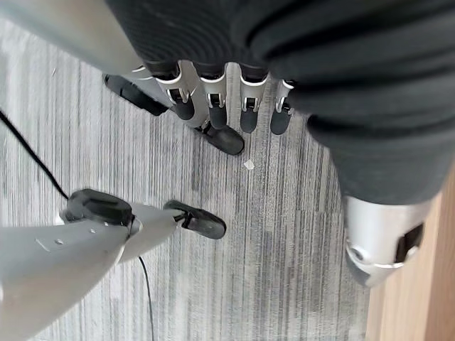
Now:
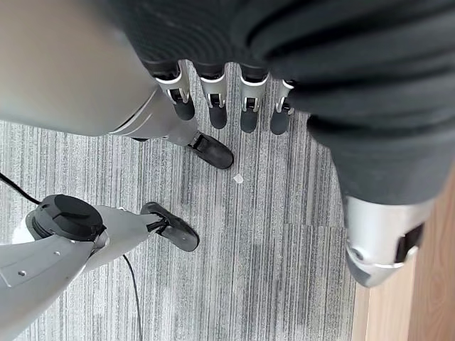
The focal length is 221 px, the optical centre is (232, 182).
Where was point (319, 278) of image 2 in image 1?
[333, 265]
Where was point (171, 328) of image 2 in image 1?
[185, 312]
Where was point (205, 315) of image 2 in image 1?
[217, 300]
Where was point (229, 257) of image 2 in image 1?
[240, 244]
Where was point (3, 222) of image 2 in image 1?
[23, 210]
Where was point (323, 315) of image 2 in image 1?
[337, 302]
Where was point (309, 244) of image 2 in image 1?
[322, 231]
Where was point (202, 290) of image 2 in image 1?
[214, 275]
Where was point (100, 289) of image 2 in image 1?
[116, 274]
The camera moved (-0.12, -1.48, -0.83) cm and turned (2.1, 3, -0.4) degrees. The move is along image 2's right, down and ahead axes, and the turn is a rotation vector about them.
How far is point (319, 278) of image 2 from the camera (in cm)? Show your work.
Match in image 1: (333, 265)
Lens distortion: small
Without the rotation = (333, 265) rotated by (-2.1, -3, 0.4) degrees = (320, 273)
Disparity in y = 273 - 278 = -5 px, too small to triangulate
Depth ~ 58.7 cm
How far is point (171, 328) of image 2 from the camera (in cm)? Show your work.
Match in image 1: (185, 312)
Lens distortion: small
Without the rotation = (185, 312) rotated by (-2.1, -3, 0.4) degrees = (171, 325)
Disparity in y = 325 - 328 = -3 px, too small to triangulate
Depth ~ 63.1 cm
